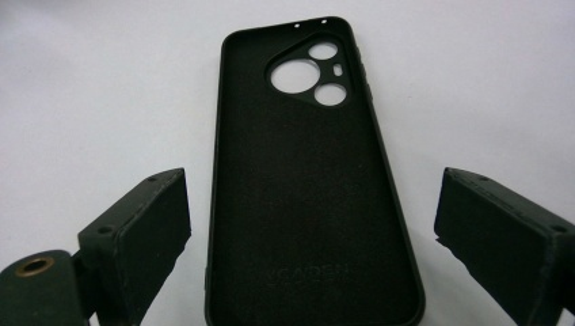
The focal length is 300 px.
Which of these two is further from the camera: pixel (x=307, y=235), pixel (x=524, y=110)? Pixel (x=524, y=110) is the more distant one.
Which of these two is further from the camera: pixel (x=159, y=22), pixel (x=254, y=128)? Pixel (x=159, y=22) is the more distant one.
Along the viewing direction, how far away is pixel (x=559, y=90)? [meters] Roughly 0.150 meters.
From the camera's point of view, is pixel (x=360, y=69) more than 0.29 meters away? No
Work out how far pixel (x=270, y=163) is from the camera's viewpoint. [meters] 0.145 meters from the camera.
